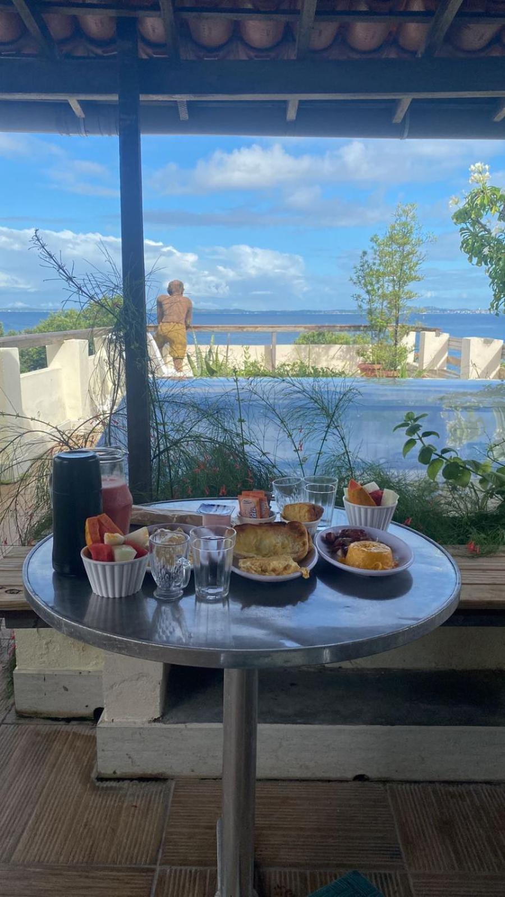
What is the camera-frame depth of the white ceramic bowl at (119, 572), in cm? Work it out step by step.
Opposite edges: (82, 562), (148, 562)
Physical span parallel to the image plane ≈ 11.5 cm
Span in pixels = 148 - 82 = 66 px
Focal length ≈ 620 px
Distance from the camera = focal length × physical span / span in pixels = 620 × 11.5 / 66 = 108.0 cm
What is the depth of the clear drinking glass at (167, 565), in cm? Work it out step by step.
Opposite edges: (166, 528), (170, 601)
Physical span parallel to the image plane ≈ 12.9 cm
Span in pixels = √((170 - 166)² + (601 - 528)²) = 73 px
Distance from the camera = focal length × physical span / span in pixels = 620 × 12.9 / 73 = 109.6 cm
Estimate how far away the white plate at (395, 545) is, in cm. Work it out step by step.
Opposite edges: (316, 547), (413, 556)
Physical span parallel to the image plane ≈ 20.2 cm
Span in pixels = √((413 - 316)² + (556 - 547)²) = 97 px
Distance from the camera = focal length × physical span / span in pixels = 620 × 20.2 / 97 = 129.1 cm
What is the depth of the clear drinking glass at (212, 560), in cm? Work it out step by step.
Opposite edges: (212, 527), (212, 602)
Physical span parallel to the image plane ≈ 13.1 cm
Span in pixels = 602 - 527 = 75 px
Distance from the camera = focal length × physical span / span in pixels = 620 × 13.1 / 75 = 108.3 cm
